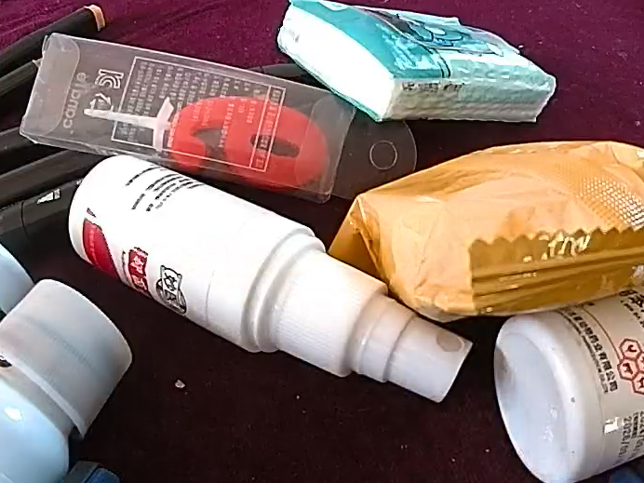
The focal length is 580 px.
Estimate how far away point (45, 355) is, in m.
0.10
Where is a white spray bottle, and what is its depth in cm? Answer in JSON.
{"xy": [240, 275], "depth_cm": 11.1}
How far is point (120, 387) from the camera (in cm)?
12.5
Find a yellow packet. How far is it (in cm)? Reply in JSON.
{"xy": [540, 228], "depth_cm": 9.2}
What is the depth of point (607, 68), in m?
0.20
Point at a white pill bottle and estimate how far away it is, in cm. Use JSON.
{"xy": [623, 377], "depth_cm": 9.2}
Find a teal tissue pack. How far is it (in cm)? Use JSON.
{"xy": [419, 70], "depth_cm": 13.6}
